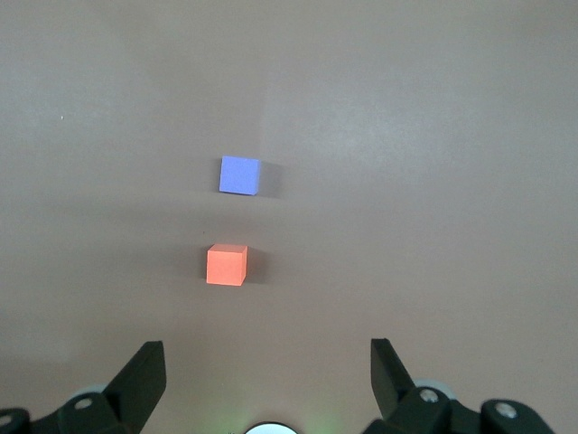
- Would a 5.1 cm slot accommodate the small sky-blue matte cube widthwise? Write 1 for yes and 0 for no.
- 0
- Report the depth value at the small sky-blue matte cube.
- around 59.2 cm
